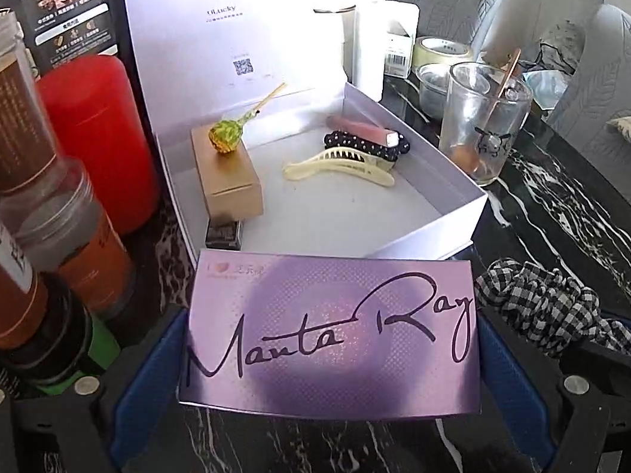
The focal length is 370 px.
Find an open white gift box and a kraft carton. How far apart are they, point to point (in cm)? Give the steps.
Open white gift box: pixel (450, 220), depth ~ 26.1 cm
Kraft carton: pixel (228, 184), depth ~ 27.4 cm
Offset in the image plane ~ 16.8 cm
Depth offset = 27.4 - 26.1 = 1.3 cm
Distance = sqrt(offset in the image plane**2 + depth offset**2) = sqrt(16.8**2 + 1.3**2) = 16.9 cm
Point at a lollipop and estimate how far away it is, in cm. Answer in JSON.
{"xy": [225, 136], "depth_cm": 28.4}
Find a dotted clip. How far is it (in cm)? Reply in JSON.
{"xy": [372, 145], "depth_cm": 35.3}
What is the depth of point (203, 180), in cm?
27.6
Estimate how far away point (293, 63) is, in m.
0.390
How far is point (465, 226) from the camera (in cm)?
28.5
